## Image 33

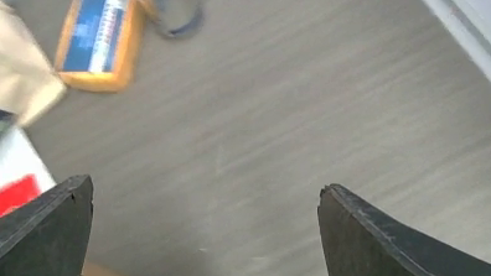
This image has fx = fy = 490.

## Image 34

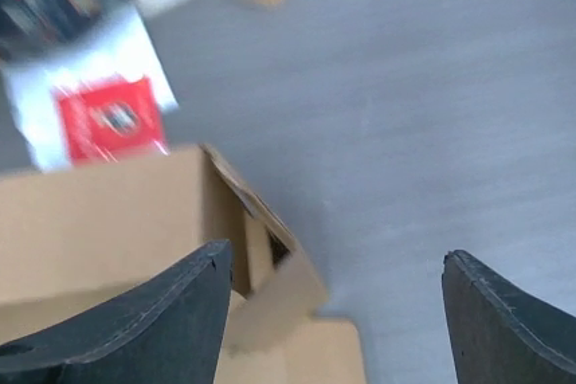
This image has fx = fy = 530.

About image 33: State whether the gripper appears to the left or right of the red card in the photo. right
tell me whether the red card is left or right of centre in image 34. left
